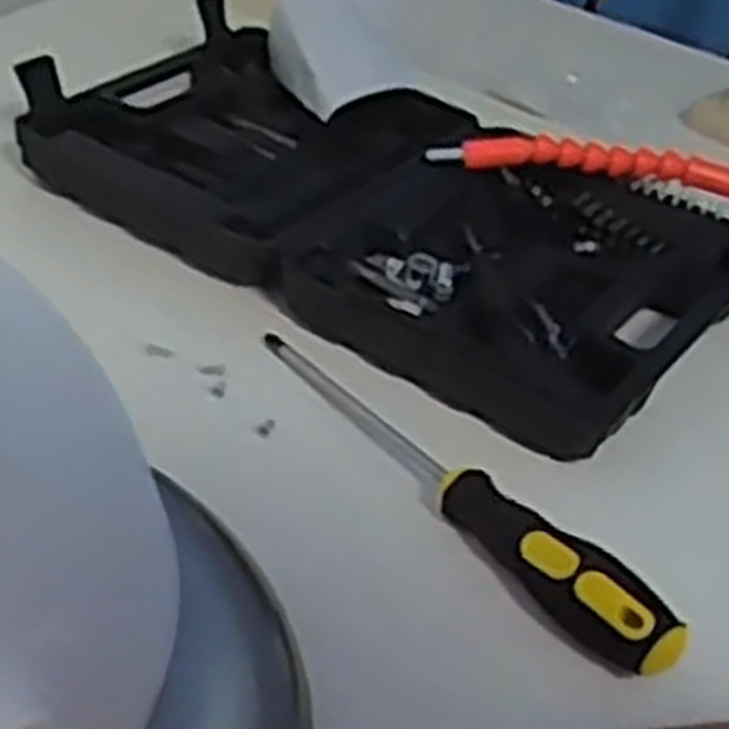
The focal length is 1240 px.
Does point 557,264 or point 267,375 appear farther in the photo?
point 557,264

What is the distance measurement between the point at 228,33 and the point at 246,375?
32.1 cm

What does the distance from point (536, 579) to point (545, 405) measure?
0.100 m

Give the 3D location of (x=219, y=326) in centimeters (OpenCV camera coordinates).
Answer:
(-6.8, -1.7, 57.7)

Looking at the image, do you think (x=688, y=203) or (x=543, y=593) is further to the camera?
(x=688, y=203)

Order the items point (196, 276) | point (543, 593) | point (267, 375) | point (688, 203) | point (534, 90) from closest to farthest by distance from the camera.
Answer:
point (543, 593)
point (267, 375)
point (196, 276)
point (688, 203)
point (534, 90)

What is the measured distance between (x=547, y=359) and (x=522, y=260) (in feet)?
0.281

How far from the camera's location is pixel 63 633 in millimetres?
263

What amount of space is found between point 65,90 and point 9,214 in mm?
82

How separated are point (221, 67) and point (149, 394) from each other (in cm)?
27.3

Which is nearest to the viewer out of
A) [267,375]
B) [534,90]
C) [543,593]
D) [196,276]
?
[543,593]

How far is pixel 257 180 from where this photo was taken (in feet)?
2.170

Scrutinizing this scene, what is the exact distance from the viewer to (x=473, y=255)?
640mm

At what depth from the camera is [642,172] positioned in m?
0.690

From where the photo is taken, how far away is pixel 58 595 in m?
0.266

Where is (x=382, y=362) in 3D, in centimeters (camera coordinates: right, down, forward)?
(0.7, 0.0, 57.4)

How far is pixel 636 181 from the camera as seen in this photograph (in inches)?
27.32

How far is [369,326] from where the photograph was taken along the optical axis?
572 millimetres

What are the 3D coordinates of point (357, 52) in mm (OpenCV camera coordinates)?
(-6, -178, 739)

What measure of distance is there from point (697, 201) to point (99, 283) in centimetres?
31.7

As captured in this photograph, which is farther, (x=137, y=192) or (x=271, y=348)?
(x=137, y=192)

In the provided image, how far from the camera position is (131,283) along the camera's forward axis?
1.978 feet

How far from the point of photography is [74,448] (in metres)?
0.297
